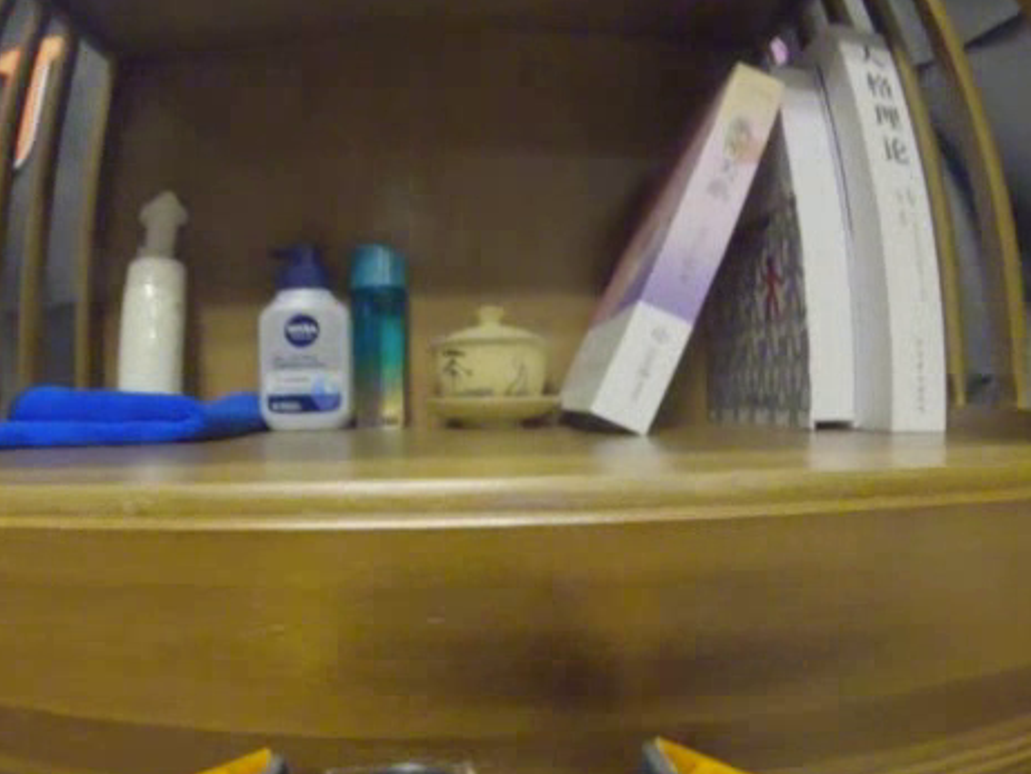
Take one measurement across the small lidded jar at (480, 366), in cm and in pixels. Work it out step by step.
True size ≈ 6.9 cm
Edge pixels: (437, 366), (549, 366)
Size in pixels = 549 - 437 = 112 px
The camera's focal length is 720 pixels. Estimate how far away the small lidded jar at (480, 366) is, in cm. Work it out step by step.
Distance = focal length × true size / size in pixels = 720 × 6.9 / 112 = 44.4 cm
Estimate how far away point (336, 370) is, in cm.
48.0
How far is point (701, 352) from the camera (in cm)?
49.6
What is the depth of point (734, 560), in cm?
15.2
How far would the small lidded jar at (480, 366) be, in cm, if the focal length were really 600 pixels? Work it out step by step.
Distance = focal length × true size / size in pixels = 600 × 6.9 / 112 = 37.0 cm
